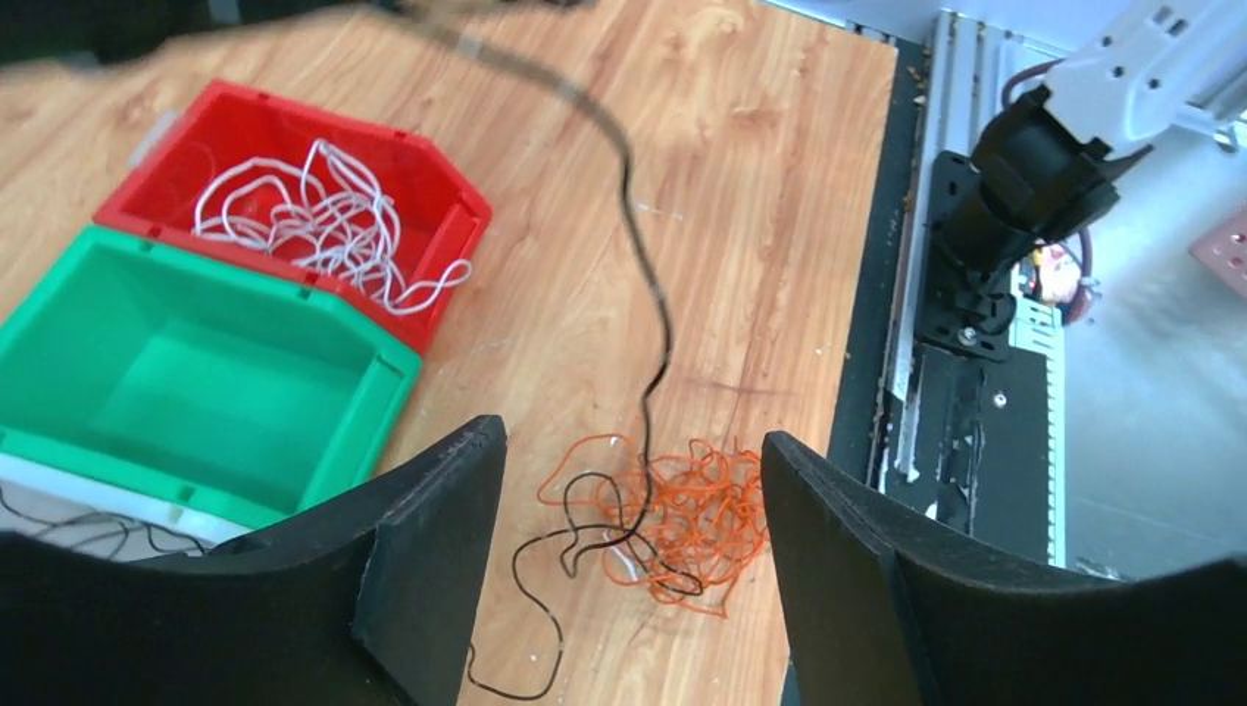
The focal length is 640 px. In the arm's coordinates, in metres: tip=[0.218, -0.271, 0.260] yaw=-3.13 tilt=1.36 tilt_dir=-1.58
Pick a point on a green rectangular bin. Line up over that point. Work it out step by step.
Green rectangular bin: at (205, 386)
Where the gripper would land: (595, 591)
Error right in the picture ≈ -0.244 m
Error up in the picture ≈ 0.108 m
Picture right, in the arm's axes = (cos(yaw), sin(yaw)) = (cos(-3.13), sin(-3.13)) = (-1.000, -0.012)
Picture up, in the arm's axes = (-sin(yaw), cos(yaw)) = (0.012, -1.000)
Move = error right × picture right + error up × picture up = -0.244 × (-1.000, -0.012) + 0.108 × (0.012, -1.000) = (0.245, -0.105) m
New position = tip + move = (0.218, -0.271) + (0.245, -0.105) = (0.463, -0.376) m
Length of the move = √(0.245² + (-0.105)²) = 0.267 m
Lined up already (within 0.02 m)? 0.267 ≥ 0.02, so no
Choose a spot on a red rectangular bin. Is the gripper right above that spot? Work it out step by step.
Red rectangular bin: at (240, 124)
Where the gripper would land: (595, 591)
Error right in the picture ≈ -0.241 m
Error up in the picture ≈ 0.262 m
Picture right, in the arm's axes = (cos(yaw), sin(yaw)) = (cos(-3.13), sin(-3.13)) = (-1.000, -0.012)
Picture up, in the arm's axes = (-sin(yaw), cos(yaw)) = (0.012, -1.000)
Move = error right × picture right + error up × picture up = -0.241 × (-1.000, -0.012) + 0.262 × (0.012, -1.000) = (0.244, -0.259) m
New position = tip + move = (0.218, -0.271) + (0.244, -0.259) = (0.462, -0.530) m
Length of the move = √(0.244² + (-0.259)²) = 0.356 m
Lined up (within 0.02 m)? 0.356 ≥ 0.02, so no
